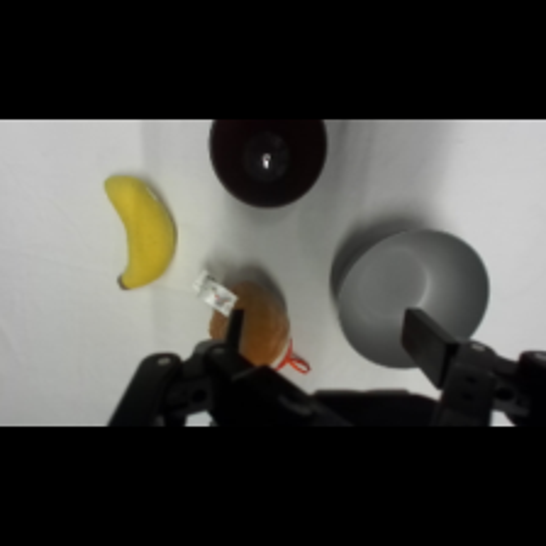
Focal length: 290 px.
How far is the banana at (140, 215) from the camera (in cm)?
34.5
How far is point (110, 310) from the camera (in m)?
0.416
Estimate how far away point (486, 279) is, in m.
0.348
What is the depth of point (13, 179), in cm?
36.3
